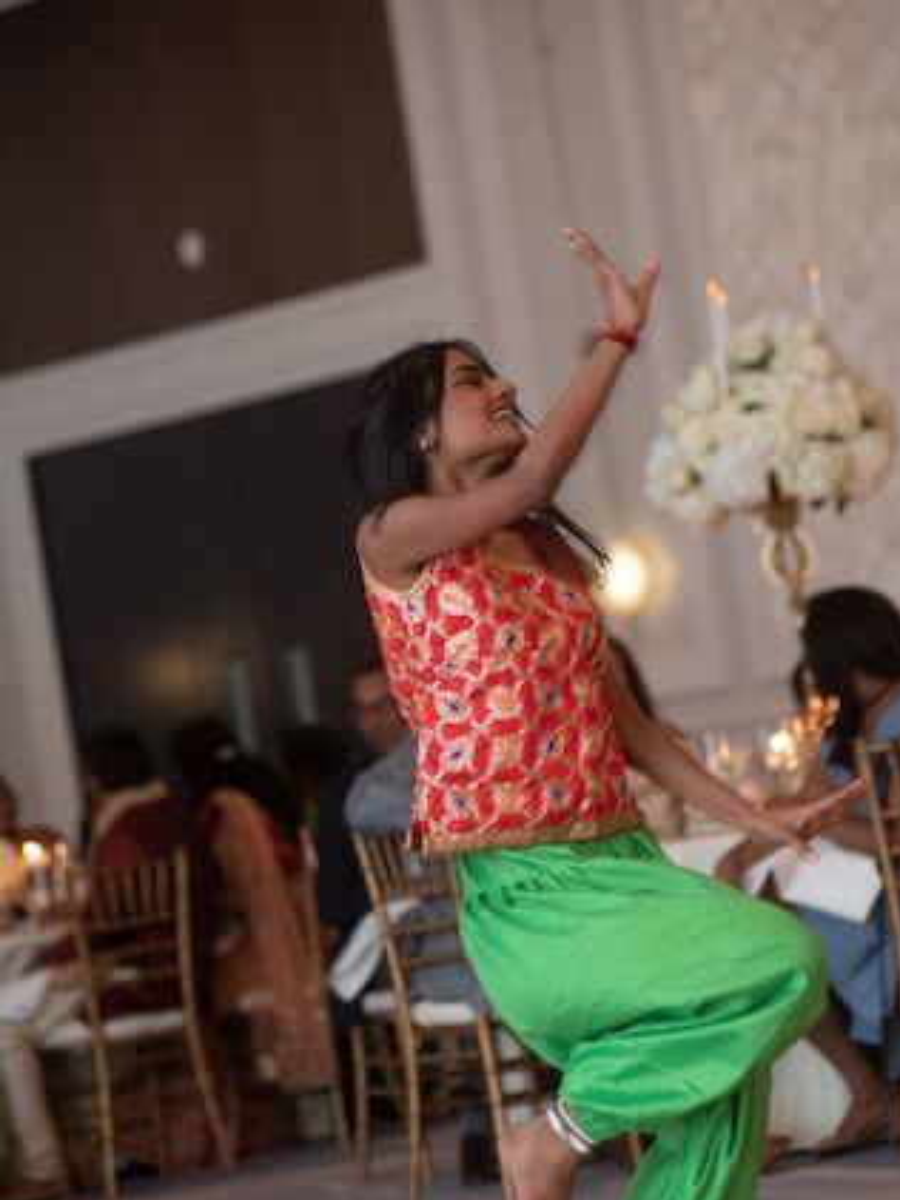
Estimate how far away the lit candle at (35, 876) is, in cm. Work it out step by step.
Endpoints: (33, 838), (42, 913)
Real size ≈ 22.0 cm
Size in pixels = √((42 - 33)² + (913 - 838)²) = 76 px
Focal length ≈ 4290 px
Depth = focal length × real size / size in pixels = 4290 × 22.0 / 76 = 1241.8 cm
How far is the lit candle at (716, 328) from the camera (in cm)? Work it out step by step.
Endpoints: (714, 277), (726, 393)
Real size ≈ 28.5 cm
Size in pixels = √((726 - 714)² + (393 - 277)²) = 117 px
Depth = focal length × real size / size in pixels = 4290 × 28.5 / 117 = 1045.0 cm
